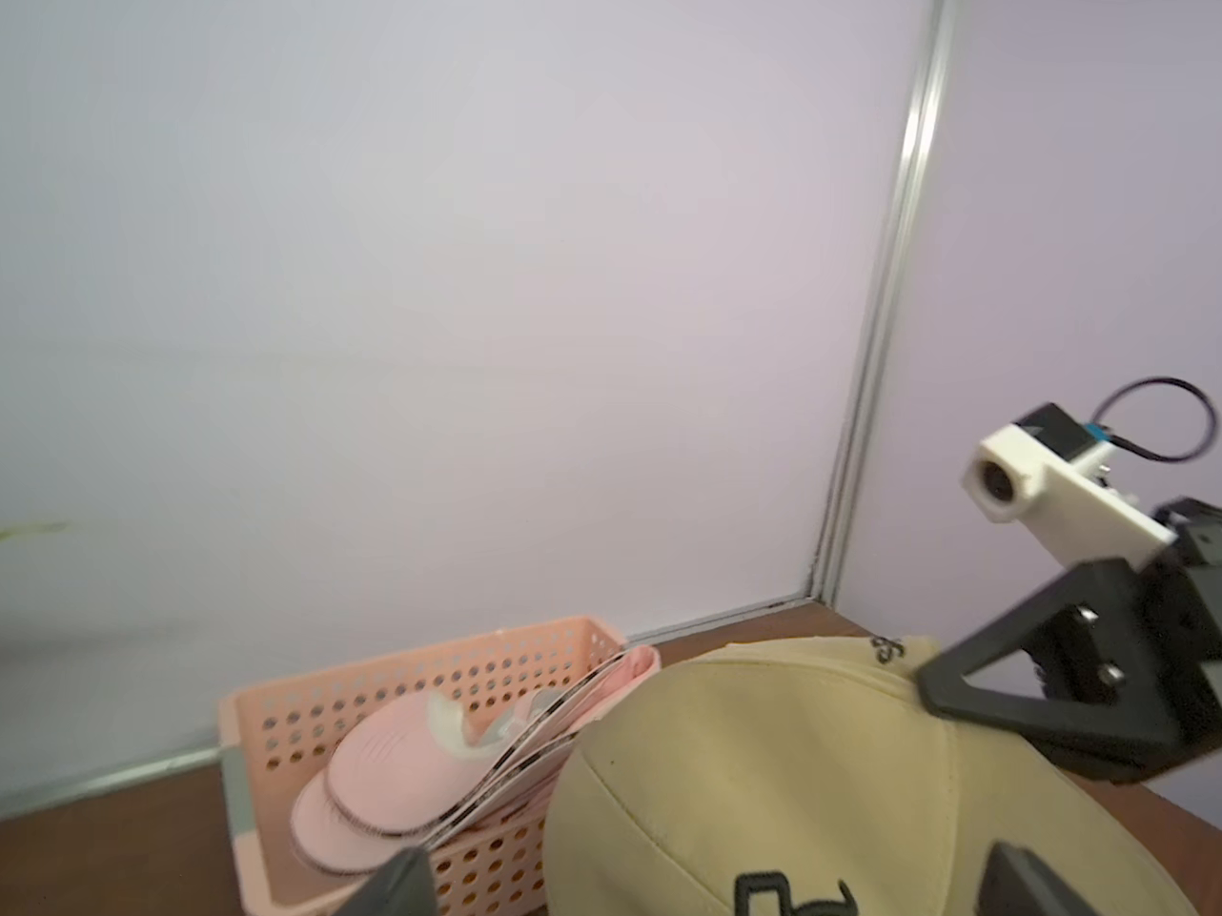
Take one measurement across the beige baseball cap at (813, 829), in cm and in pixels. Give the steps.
Actual size ≈ 19.6 cm
Endpoints: (546, 829), (1124, 829)
Size in the image = 1124 − 546 = 578 px
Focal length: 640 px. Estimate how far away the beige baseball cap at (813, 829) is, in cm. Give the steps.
Distance = focal length × actual size ÷ size in the image = 640 × 19.6 ÷ 578 = 21.7 cm
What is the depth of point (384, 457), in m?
0.538
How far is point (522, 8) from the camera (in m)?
0.498
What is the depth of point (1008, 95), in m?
0.701
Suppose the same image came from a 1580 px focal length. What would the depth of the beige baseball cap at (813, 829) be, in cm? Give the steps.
Distance = focal length × actual size ÷ size in the image = 1580 × 19.6 ÷ 578 = 53.6 cm
